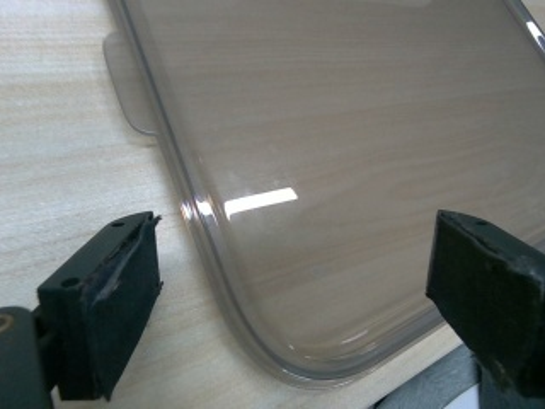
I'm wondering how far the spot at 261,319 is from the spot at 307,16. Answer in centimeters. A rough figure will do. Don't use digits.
eighteen centimetres
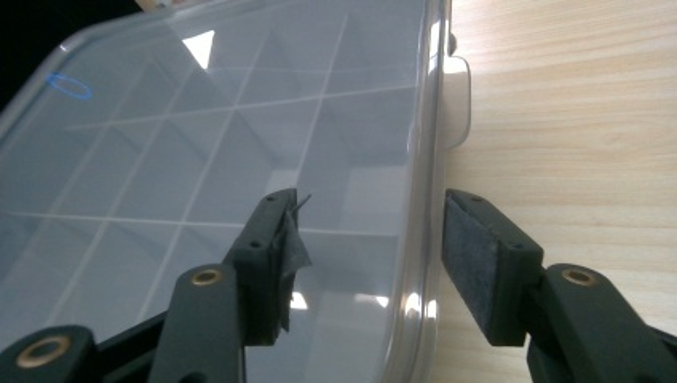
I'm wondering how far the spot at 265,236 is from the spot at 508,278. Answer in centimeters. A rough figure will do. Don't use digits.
five centimetres
